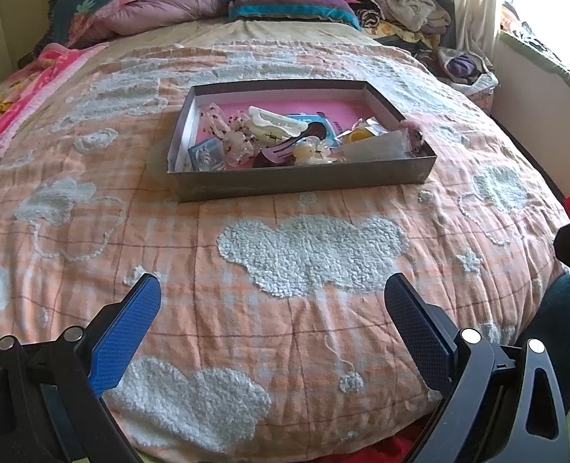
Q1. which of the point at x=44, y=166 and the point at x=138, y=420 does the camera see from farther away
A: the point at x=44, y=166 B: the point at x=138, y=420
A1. A

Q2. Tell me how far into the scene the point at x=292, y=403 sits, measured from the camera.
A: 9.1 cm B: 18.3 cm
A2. B

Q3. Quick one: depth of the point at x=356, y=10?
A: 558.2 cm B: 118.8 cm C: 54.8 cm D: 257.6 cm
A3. B

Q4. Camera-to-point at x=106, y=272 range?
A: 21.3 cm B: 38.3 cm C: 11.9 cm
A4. A

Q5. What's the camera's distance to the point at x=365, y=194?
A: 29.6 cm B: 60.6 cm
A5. A

